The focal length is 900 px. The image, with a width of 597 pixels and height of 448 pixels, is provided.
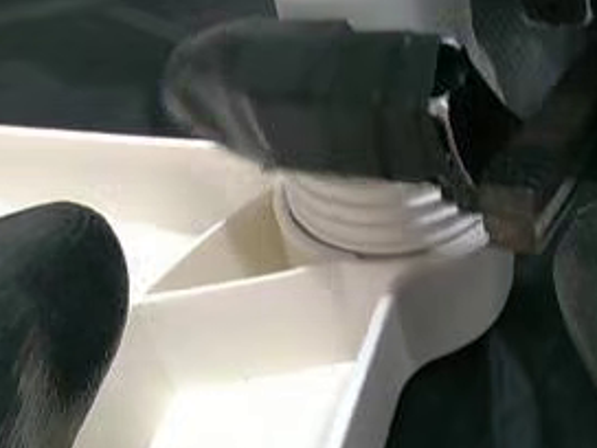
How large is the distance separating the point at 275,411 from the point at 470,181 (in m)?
0.073

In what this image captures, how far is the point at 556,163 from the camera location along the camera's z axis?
123 millimetres

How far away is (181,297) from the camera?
0.182 meters

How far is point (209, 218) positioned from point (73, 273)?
0.124 metres

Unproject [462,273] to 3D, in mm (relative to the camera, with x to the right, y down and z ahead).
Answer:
(32, 10, 180)

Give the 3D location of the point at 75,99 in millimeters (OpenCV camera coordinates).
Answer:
(-72, -40, 284)

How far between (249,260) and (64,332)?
0.120 metres

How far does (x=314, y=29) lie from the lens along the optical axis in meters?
0.140

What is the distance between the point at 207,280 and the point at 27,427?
0.398ft

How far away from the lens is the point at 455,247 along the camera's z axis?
0.177 metres

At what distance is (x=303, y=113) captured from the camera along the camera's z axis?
136 mm

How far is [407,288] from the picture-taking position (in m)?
0.178

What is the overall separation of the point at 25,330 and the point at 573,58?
0.338ft

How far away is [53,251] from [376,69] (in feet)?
0.201

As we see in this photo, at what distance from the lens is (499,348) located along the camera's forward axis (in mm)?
192

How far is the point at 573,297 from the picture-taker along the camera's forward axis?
9.6 centimetres

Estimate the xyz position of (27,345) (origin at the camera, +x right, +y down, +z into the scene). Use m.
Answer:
(-0.022, 0.010, 0.072)

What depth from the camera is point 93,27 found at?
0.324 meters
